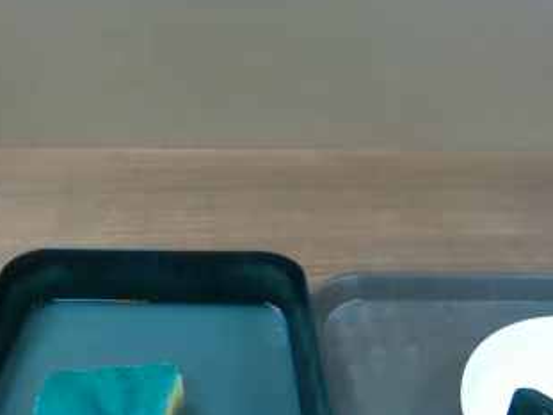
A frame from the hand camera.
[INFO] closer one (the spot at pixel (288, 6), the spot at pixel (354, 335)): The spot at pixel (354, 335).
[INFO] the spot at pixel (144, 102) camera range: 0.59 metres.
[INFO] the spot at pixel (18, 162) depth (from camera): 0.56 metres.
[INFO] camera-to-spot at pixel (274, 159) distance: 0.60 metres.
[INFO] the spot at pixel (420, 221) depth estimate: 0.51 metres.
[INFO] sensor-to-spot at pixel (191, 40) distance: 0.57 metres.
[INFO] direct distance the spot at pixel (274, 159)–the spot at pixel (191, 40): 0.15 metres.
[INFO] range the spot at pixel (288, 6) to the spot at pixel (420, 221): 0.24 metres.
